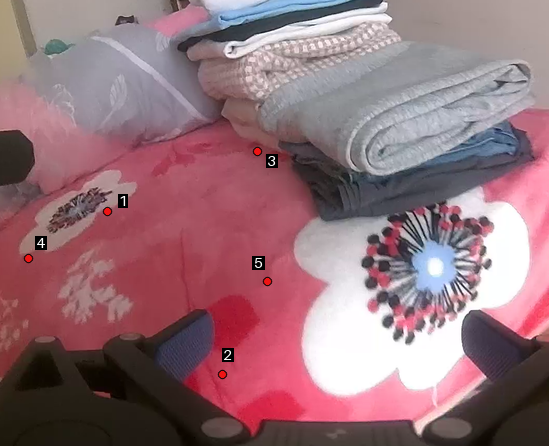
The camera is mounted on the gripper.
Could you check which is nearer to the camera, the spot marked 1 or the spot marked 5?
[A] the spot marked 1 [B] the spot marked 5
B

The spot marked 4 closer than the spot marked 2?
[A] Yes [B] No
B

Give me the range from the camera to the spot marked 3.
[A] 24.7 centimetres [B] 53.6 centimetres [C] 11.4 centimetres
B

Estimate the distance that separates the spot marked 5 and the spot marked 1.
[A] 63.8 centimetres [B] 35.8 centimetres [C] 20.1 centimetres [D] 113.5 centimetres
B

